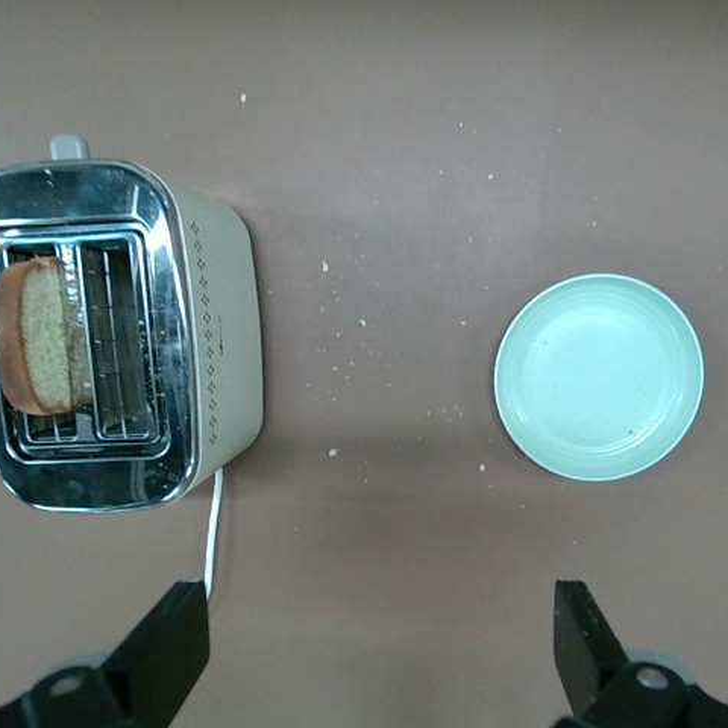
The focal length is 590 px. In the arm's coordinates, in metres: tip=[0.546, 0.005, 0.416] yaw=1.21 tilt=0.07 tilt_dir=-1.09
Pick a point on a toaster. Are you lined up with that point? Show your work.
Toaster: pixel (153, 257)
Where the gripper would land: (429, 373)
Error right in the picture ~ -0.180 m
Error up in the picture ~ 0.109 m
Picture right, in the arm's axes = (cos(yaw), sin(yaw)) = (cos(1.21), sin(1.21)) = (0.353, 0.936)
Picture up, in the arm's axes = (-sin(yaw), cos(yaw)) = (-0.936, 0.353)
Move = error right * picture right + error up * picture up = -0.180 * (0.353, 0.936) + 0.109 * (-0.936, 0.353) = (-0.166, -0.130) m
Target = tip + move = (0.546, 0.005) + (-0.166, -0.130) = (0.380, -0.125) m
Length of the move = sqrt((-0.166)**2 + (-0.130)**2) = 0.211 m
Lined up (within 0.02 m)? 0.211 >= 0.02, so no
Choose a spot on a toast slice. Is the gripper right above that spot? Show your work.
Toast slice: pixel (40, 348)
Where the gripper would land: (429, 373)
Error right in the picture ~ -0.243 m
Error up in the picture ~ 0.053 m
Picture right, in the arm's axes = (cos(yaw), sin(yaw)) = (cos(1.21), sin(1.21)) = (0.353, 0.936)
Picture up, in the arm's axes = (-sin(yaw), cos(yaw)) = (-0.936, 0.353)
Move = error right * picture right + error up * picture up = -0.243 * (0.353, 0.936) + 0.053 * (-0.936, 0.353) = (-0.135, -0.209) m
Target = tip + move = (0.546, 0.005) + (-0.135, -0.209) = (0.411, -0.204) m
Length of the move = sqrt((-0.135)**2 + (-0.209)**2) = 0.249 m
Lined up (within 0.02 m)? 0.249 >= 0.02, so no
